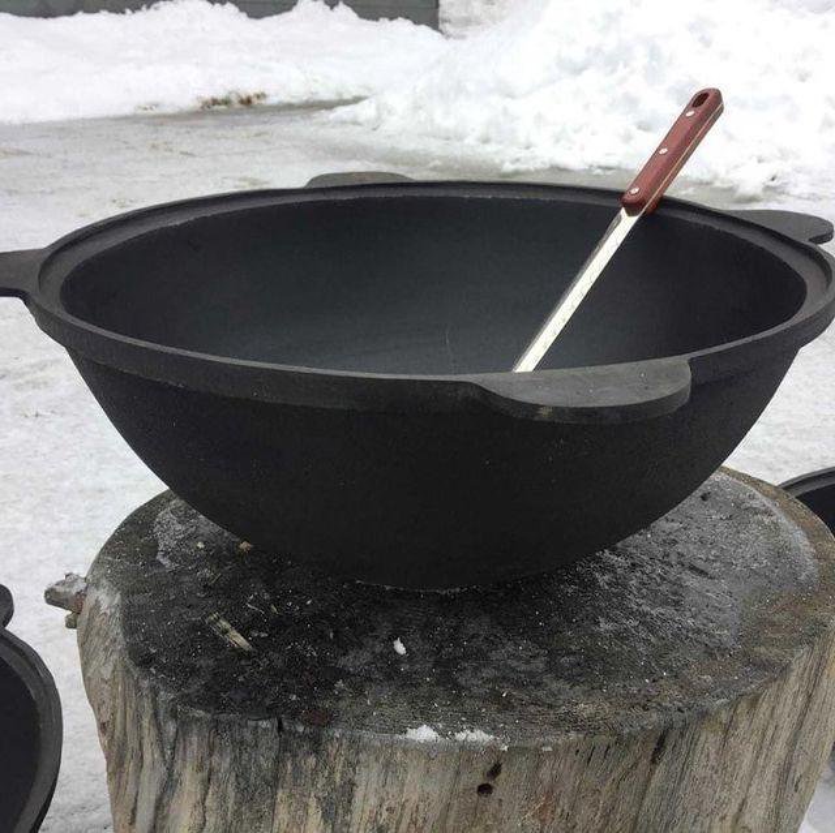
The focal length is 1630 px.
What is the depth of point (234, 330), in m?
1.114
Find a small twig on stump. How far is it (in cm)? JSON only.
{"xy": [68, 596], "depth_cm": 106.1}
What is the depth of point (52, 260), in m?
0.952
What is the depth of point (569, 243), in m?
1.137
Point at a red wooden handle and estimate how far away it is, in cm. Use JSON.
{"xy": [672, 151], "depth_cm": 101.7}
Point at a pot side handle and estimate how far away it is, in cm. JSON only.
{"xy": [590, 391], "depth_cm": 75.3}
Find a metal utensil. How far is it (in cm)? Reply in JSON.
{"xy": [630, 215], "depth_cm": 104.8}
